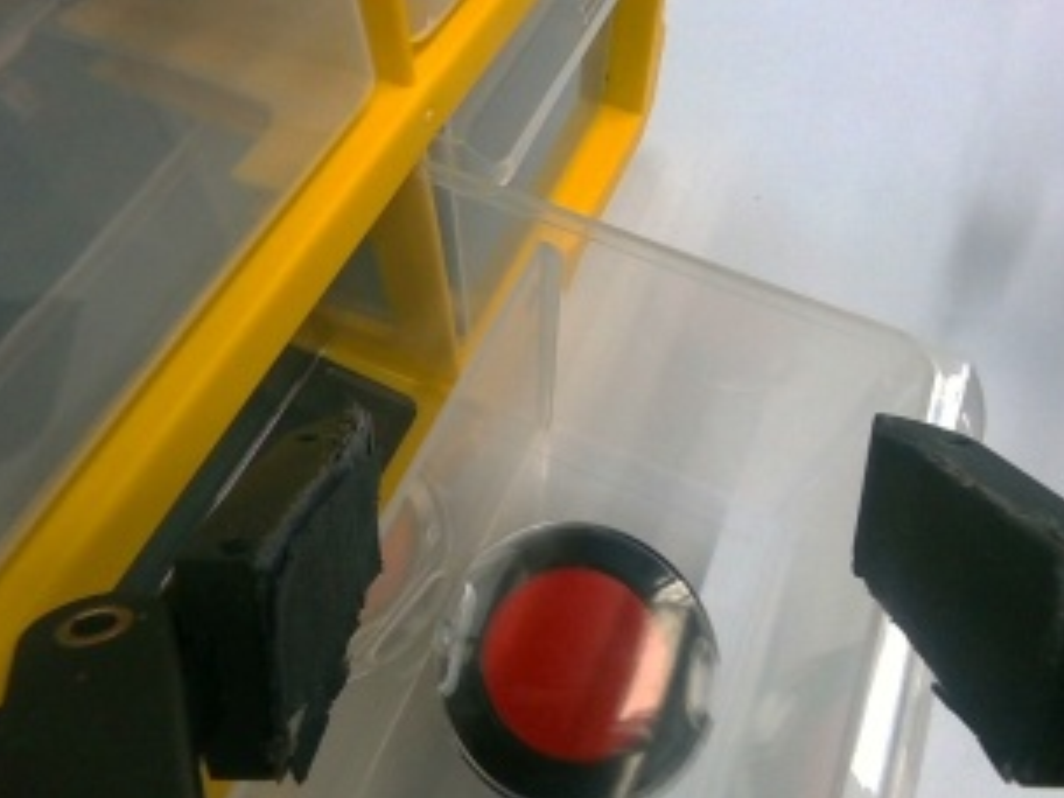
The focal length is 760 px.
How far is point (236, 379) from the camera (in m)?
0.11
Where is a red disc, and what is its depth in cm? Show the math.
Position in the image: (575, 652)
Opposite edges: (508, 597), (646, 736)
Size in the image = √((646 - 508)² + (736 - 597)²) = 196 px
True size ≈ 4.2 cm
Depth = focal length × true size / size in the image = 760 × 4.2 / 196 = 16.3 cm
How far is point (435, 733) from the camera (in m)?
0.19
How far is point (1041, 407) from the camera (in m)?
0.24
